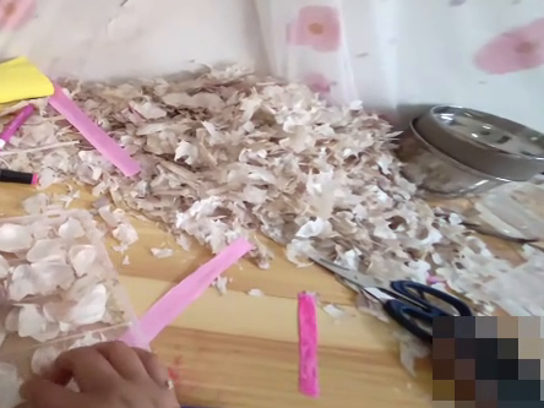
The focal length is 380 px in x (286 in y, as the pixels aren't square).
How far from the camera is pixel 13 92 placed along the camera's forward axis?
1.242 ft

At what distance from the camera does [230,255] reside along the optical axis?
0.424 metres

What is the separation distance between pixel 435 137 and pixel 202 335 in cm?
46.0

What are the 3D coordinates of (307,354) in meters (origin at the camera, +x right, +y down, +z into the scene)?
(0.021, 0.169, 0.409)

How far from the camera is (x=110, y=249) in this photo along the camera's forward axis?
0.352m

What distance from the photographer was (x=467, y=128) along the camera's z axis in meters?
0.716

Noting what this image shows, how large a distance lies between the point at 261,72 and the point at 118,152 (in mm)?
253

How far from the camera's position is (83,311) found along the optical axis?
0.960 feet

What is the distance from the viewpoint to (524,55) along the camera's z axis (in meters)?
0.630

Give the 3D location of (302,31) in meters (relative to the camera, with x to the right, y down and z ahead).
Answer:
(0.039, -0.262, 0.474)

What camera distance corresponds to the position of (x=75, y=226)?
0.341 metres

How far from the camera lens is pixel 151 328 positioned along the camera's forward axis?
1.083 ft

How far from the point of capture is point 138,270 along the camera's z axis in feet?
1.177

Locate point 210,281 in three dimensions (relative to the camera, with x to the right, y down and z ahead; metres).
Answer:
(-0.057, 0.098, 0.395)
